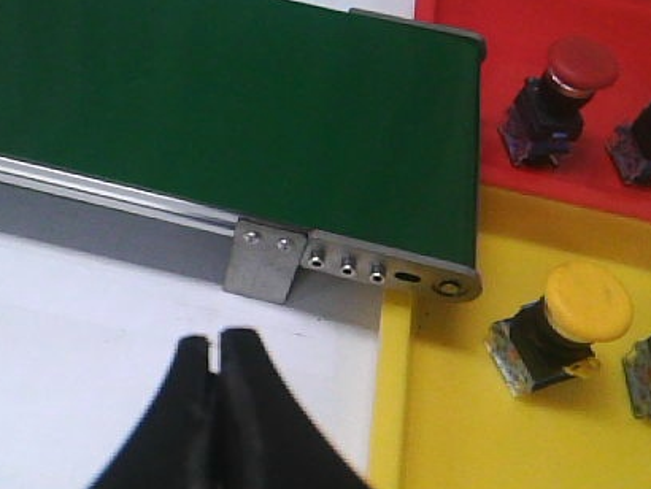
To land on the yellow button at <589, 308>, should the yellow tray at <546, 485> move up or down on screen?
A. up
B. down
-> A.
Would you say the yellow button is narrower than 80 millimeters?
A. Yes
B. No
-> A.
